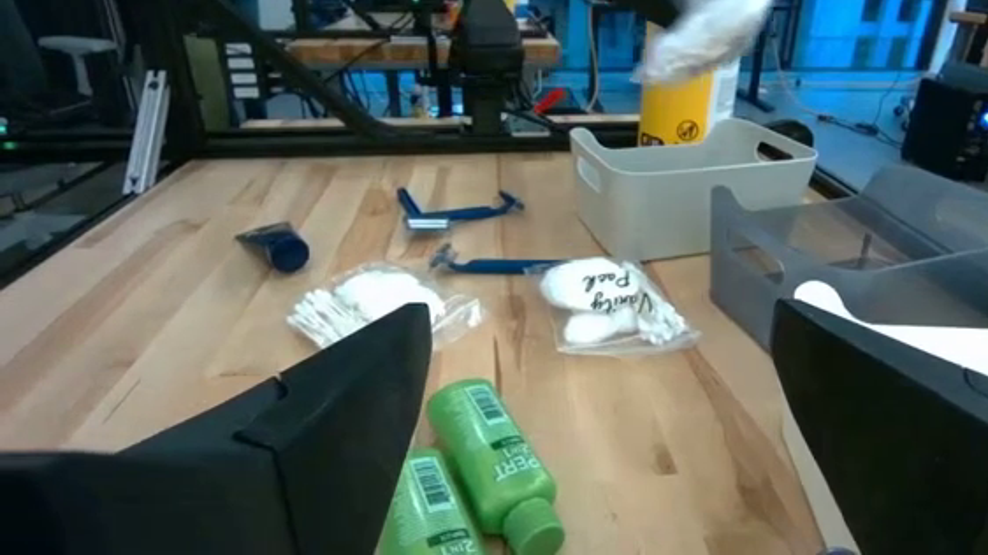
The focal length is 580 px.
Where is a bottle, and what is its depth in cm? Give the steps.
Position in the image: (505, 478)
Edge pixels: (464, 486), (533, 454)
Apparent size = sqrt((533 - 464)^2 + (486 - 454)^2) = 76 px
Real size: about 3.3 cm
Depth = focal length * real size / apparent size = 580 * 3.3 / 76 = 25.2 cm
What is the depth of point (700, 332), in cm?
38.9
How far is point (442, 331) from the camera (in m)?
0.380
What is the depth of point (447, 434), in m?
0.278
